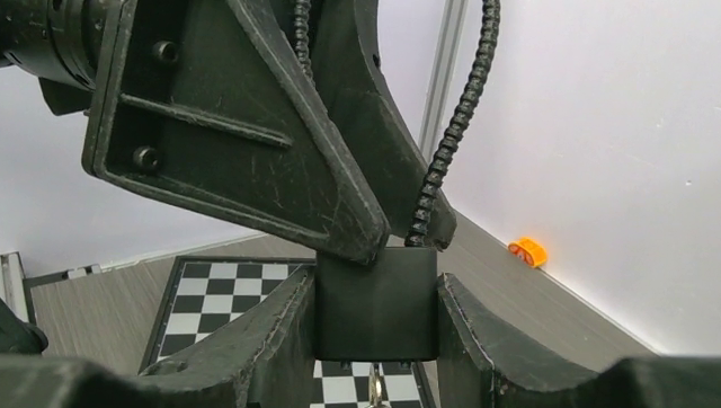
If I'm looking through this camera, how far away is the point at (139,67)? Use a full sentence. The range from the camera to the point at (139,67) is 13.7 centimeters.
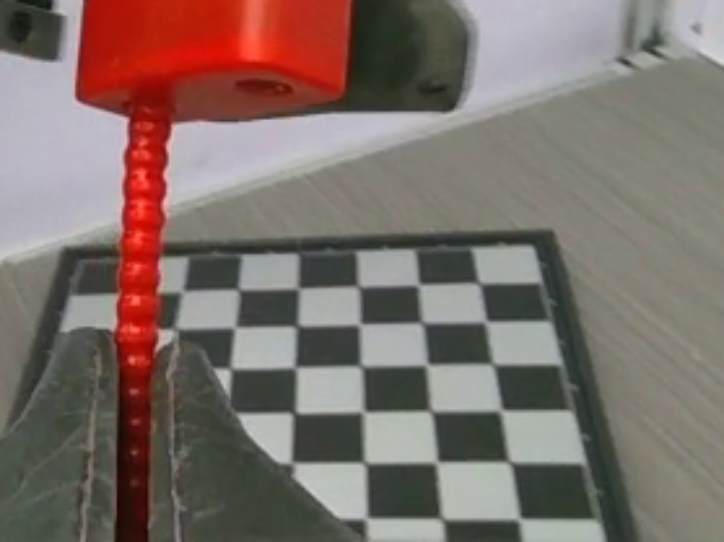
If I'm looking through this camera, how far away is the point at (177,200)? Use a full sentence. The range from the camera to the point at (177,200) is 88.2 centimeters.
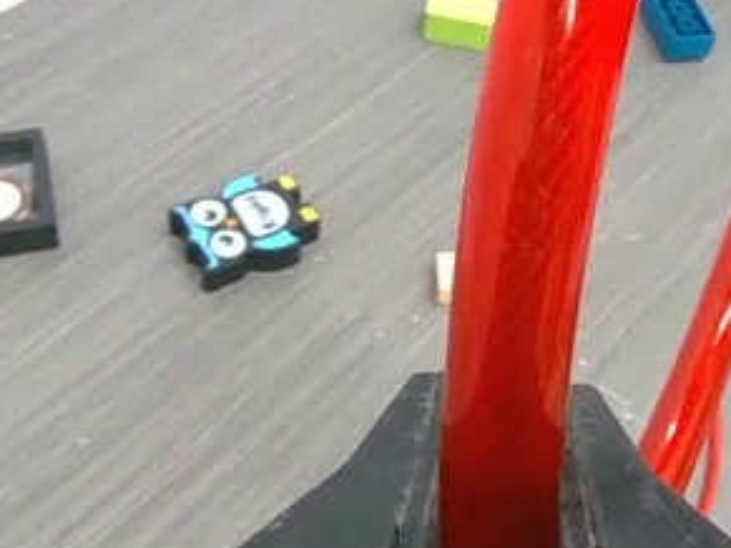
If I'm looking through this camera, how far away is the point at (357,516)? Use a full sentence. The range from the camera to the point at (357,516) is 9.4 centimeters.
